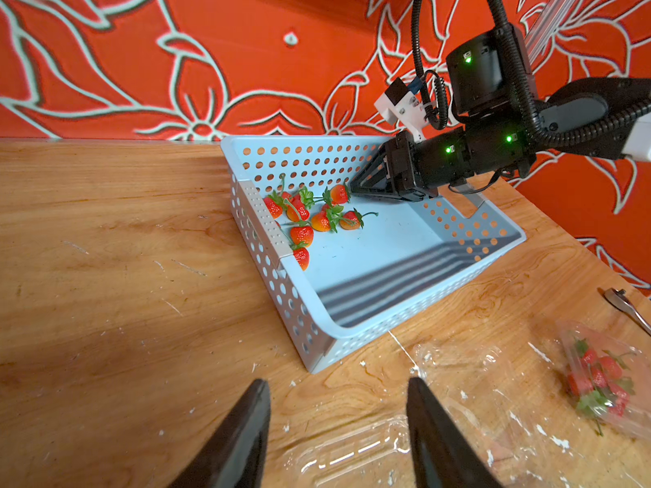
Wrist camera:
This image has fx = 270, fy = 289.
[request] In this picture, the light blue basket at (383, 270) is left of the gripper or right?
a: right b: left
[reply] a: right
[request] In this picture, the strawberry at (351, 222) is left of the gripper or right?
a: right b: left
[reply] a: right
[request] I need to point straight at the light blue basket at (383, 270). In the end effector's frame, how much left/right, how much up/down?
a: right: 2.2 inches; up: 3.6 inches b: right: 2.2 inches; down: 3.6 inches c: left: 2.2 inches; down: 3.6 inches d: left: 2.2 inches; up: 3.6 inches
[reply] b: right: 2.2 inches; down: 3.6 inches
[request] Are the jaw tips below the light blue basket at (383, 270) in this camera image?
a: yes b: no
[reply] a: yes
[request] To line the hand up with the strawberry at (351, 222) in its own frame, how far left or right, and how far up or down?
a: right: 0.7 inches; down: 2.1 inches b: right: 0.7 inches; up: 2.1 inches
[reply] a: right: 0.7 inches; down: 2.1 inches
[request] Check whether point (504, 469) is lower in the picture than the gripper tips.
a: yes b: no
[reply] a: yes
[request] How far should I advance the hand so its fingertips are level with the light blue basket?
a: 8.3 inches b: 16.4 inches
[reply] a: 8.3 inches
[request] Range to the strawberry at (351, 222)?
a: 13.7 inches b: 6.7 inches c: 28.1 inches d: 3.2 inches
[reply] a: 13.7 inches
